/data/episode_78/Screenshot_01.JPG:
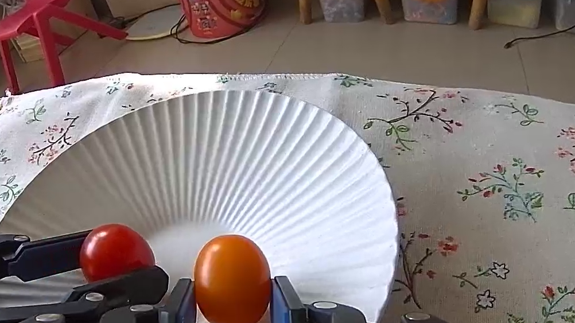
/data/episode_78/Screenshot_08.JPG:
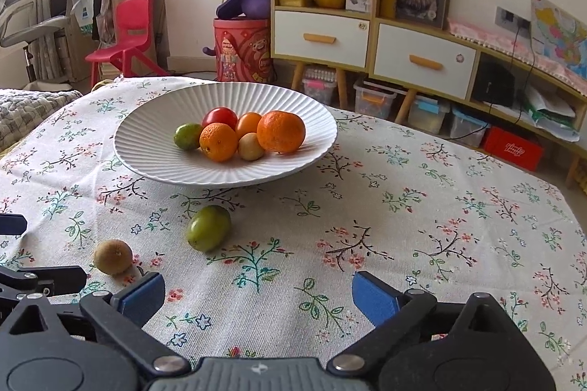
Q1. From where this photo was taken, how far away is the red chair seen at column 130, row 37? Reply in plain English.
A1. The red chair seen at column 130, row 37 appears at a camera distance of 125.9 centimetres.

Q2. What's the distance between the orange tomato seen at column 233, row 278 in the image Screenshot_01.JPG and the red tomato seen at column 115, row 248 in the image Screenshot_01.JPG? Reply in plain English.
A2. A string stretched from the orange tomato seen at column 233, row 278 in the image Screenshot_01.JPG to the red tomato seen at column 115, row 248 in the image Screenshot_01.JPG would measure 7.1 centimetres.

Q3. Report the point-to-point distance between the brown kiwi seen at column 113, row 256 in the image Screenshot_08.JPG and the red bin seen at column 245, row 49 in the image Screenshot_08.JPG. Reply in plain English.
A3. The segment joining the brown kiwi seen at column 113, row 256 in the image Screenshot_08.JPG and the red bin seen at column 245, row 49 in the image Screenshot_08.JPG has a length of 115.6 centimetres.

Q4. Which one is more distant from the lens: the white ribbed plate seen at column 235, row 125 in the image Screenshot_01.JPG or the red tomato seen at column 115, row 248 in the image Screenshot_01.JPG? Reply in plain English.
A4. Out of the white ribbed plate seen at column 235, row 125 in the image Screenshot_01.JPG and the red tomato seen at column 115, row 248 in the image Screenshot_01.JPG, the one further from the camera is the white ribbed plate.

